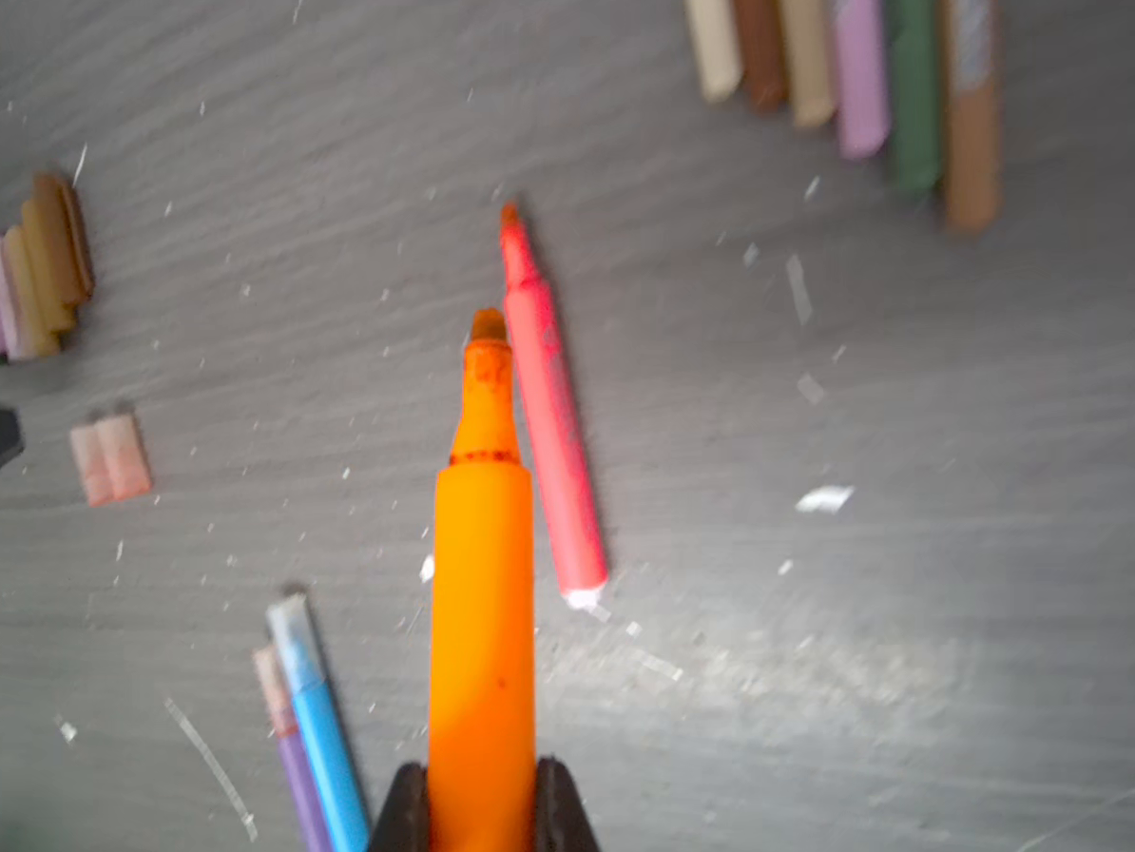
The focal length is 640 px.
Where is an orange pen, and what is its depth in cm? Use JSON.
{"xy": [484, 726], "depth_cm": 8.2}
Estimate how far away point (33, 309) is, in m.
0.318
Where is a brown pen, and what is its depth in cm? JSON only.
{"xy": [762, 77], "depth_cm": 17.0}
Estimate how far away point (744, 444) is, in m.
0.193
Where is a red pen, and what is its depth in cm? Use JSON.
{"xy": [553, 430], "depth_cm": 20.3}
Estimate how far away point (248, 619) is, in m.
0.304
